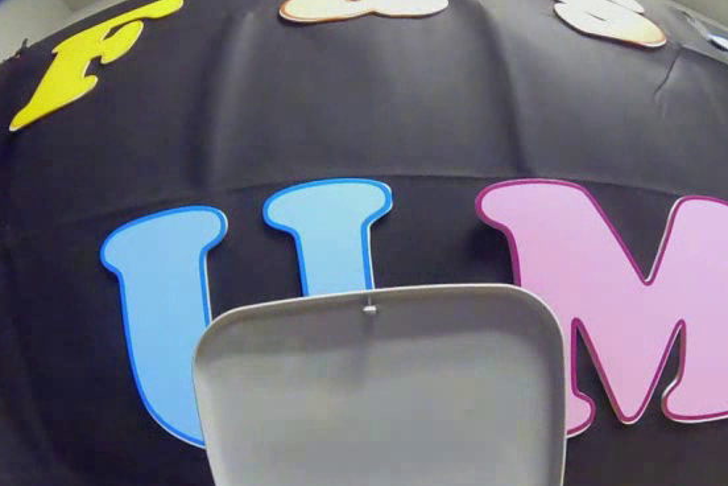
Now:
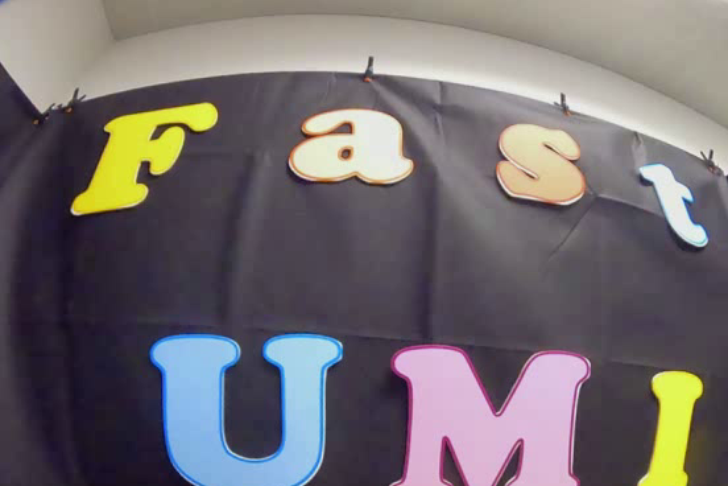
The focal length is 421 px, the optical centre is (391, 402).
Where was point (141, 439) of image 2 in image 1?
[105, 377]
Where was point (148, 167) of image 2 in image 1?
[99, 60]
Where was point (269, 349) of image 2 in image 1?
[273, 208]
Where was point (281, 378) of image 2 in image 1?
[296, 247]
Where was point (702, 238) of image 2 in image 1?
out of view
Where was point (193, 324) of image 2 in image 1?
[156, 200]
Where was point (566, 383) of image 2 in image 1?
[726, 241]
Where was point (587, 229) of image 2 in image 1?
[685, 73]
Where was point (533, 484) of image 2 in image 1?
[698, 390]
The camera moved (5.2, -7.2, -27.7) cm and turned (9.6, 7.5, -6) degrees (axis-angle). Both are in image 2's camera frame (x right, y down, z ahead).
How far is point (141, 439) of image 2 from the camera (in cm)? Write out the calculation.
Match in image 1: (105, 377)
Lens distortion: too large to triangulate
Estimated depth ≈ 66.7 cm
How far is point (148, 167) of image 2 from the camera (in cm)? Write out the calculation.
Match in image 1: (99, 60)
Lens distortion: too large to triangulate
Estimated depth ≈ 63.6 cm
